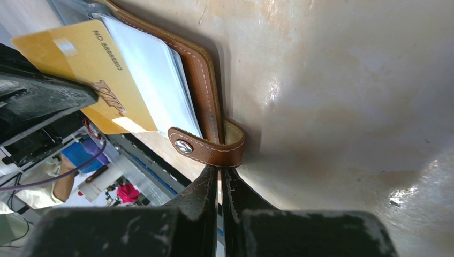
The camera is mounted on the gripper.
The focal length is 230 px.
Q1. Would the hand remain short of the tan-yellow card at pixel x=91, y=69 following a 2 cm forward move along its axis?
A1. yes

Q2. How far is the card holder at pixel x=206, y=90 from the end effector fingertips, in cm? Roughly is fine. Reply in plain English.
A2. Straight-line range from the fingertips to the card holder at pixel x=206, y=90: 6 cm.

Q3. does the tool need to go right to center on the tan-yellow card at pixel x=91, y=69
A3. no

